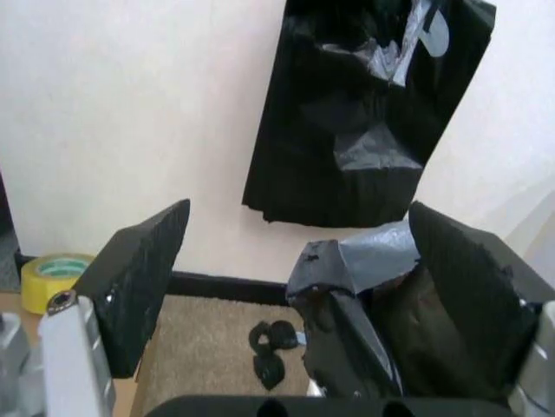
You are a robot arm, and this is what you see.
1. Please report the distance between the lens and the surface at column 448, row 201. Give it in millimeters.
623 mm.
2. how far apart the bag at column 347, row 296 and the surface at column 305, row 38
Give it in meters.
0.256 m.
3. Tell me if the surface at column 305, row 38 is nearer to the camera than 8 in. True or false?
False.
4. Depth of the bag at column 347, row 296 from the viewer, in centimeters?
31.1 cm.
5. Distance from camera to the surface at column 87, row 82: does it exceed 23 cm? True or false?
True.
